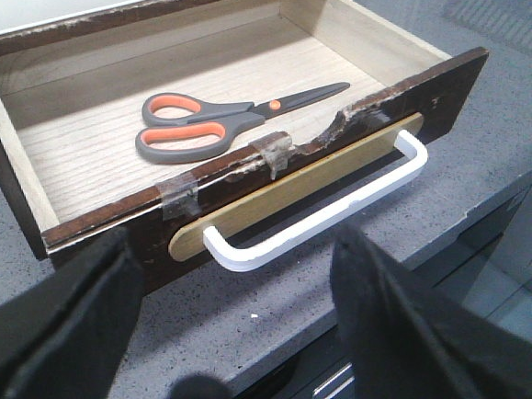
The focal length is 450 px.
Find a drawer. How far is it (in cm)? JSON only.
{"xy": [61, 102], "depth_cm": 37.8}
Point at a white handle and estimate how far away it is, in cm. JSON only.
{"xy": [239, 260], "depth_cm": 23.5}
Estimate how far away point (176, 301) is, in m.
0.380
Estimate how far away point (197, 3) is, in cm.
34.6
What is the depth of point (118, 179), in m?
0.321
